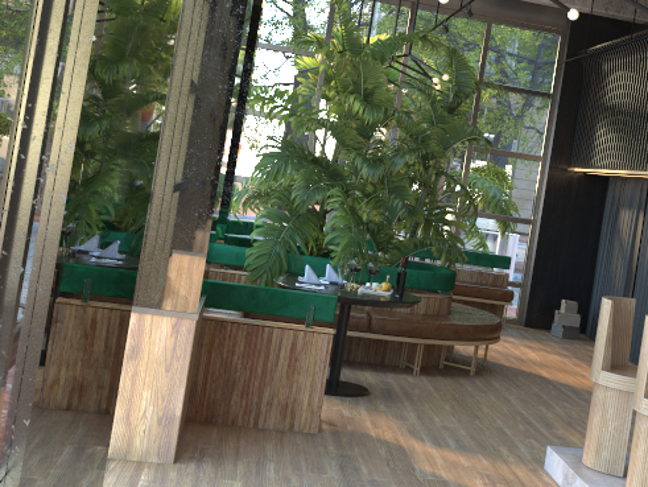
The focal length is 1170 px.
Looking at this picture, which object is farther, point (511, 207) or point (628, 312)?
point (511, 207)

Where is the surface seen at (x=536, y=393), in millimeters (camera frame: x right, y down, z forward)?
(1772, 1272, 9799)

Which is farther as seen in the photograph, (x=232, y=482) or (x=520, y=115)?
(x=520, y=115)

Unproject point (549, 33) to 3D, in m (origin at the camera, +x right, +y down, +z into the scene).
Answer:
(2.82, -2.66, 14.53)

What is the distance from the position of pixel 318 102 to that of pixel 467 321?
497 cm

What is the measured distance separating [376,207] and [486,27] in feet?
13.2

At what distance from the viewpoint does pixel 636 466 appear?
5853 mm

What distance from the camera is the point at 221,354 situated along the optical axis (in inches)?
289

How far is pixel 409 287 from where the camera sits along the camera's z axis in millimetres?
10325

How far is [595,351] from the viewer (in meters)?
6.68

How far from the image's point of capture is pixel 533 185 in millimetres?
14687

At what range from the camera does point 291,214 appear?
1041 centimetres

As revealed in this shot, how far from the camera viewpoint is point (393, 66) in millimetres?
13421

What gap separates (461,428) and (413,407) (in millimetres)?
620

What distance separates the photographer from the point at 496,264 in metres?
14.5

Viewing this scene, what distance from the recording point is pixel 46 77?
1315 mm

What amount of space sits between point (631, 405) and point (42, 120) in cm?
565

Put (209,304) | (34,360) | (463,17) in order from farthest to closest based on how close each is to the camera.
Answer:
(463,17), (209,304), (34,360)

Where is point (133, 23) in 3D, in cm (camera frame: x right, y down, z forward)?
(-25, -30, 164)

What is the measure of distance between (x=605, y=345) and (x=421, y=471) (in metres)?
1.26

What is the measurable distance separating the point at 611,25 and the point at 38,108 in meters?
13.8

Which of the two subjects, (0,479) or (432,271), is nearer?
(0,479)

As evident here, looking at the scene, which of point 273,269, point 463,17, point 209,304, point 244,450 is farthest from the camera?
point 463,17
